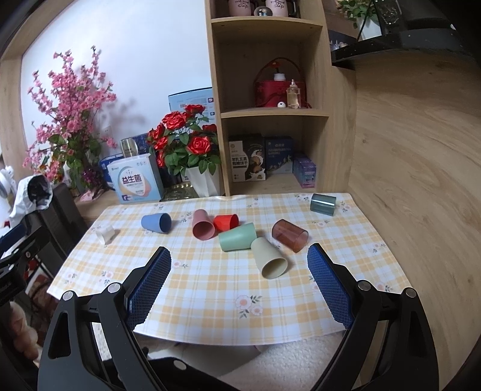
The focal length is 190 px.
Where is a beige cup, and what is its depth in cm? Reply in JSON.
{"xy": [263, 255], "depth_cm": 43.2}
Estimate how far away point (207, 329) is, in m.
0.330
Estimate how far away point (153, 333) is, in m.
0.312
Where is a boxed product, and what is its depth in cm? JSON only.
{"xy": [248, 154], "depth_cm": 90.0}
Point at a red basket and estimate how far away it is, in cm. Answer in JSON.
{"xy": [269, 93], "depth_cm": 73.7}
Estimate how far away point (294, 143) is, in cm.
99.0
